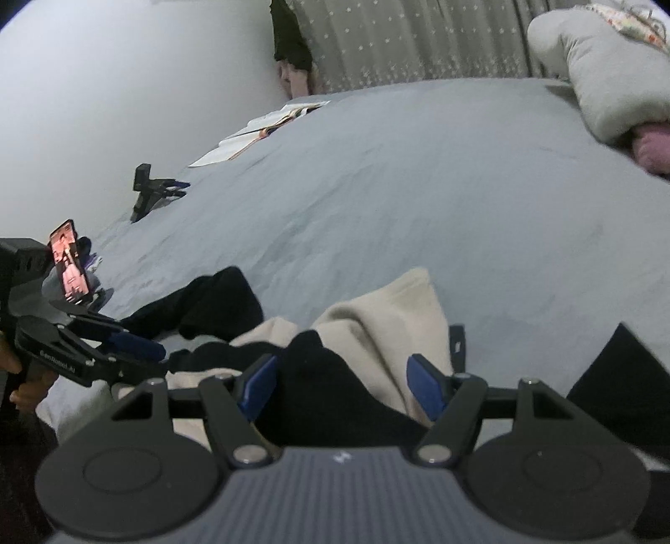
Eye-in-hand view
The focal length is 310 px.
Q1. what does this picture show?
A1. it shows a gripper's view of a bed with rumpled clothes on it, plus someone's hand holding a similar device at the left.

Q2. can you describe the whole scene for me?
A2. a bed with a plain sheet has some black and cream clothes lying on it, with an open book or magazine further back and bedding piled at the right. a black gripper with blue tips fills the bottom of the view, and on the left a hand is holding another black device near a lit phone screen. behind the bed there's a pale wall and a patterned curtain.

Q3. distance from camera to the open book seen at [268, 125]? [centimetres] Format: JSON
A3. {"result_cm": 112.1}

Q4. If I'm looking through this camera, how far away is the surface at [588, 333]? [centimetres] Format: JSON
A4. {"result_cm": 17.8}

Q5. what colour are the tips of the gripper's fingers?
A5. they're dark blue.

